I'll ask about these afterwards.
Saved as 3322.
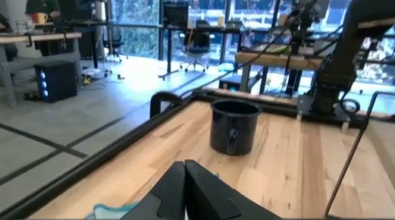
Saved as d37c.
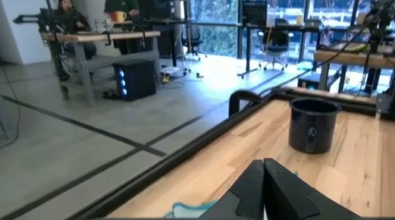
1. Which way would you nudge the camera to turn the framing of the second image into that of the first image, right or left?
Right.
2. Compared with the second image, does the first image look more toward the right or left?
Right.
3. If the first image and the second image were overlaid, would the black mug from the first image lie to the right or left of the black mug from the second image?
Left.
